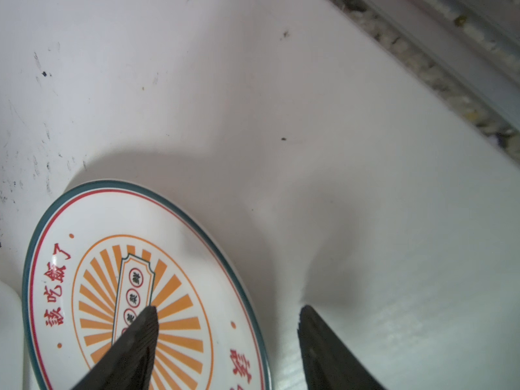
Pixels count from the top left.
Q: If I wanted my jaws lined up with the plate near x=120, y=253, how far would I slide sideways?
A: Approximately 6.6 cm left.
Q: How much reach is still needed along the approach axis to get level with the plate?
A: About 4.5 cm, forward only.
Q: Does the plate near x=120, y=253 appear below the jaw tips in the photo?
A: No.
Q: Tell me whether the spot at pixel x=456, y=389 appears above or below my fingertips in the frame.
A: In the frame, the spot at pixel x=456, y=389 is below the fingertips.
